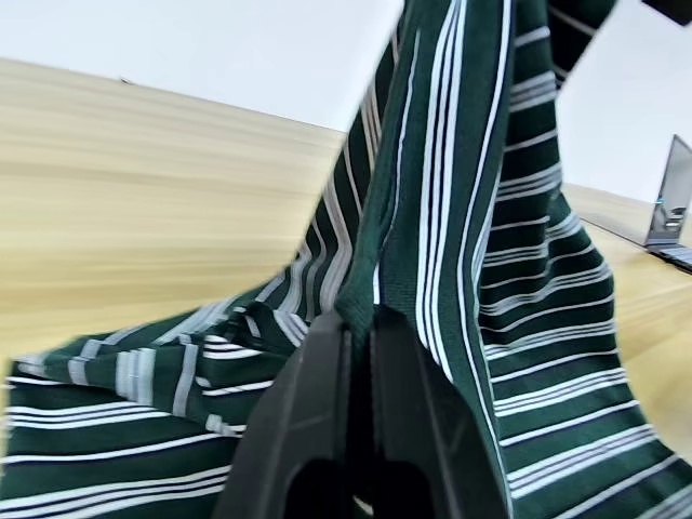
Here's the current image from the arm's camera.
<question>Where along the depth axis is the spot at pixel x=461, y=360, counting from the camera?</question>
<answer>121 mm</answer>
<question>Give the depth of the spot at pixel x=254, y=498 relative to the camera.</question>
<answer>49 mm</answer>
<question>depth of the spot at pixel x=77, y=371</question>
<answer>139 mm</answer>
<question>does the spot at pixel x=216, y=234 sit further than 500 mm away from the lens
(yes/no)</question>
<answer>No</answer>
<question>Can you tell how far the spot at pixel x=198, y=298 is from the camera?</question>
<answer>205 mm</answer>
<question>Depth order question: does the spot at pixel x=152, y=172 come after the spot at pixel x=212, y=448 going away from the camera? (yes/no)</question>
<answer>Yes</answer>
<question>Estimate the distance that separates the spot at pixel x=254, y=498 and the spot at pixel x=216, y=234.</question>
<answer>258 mm</answer>
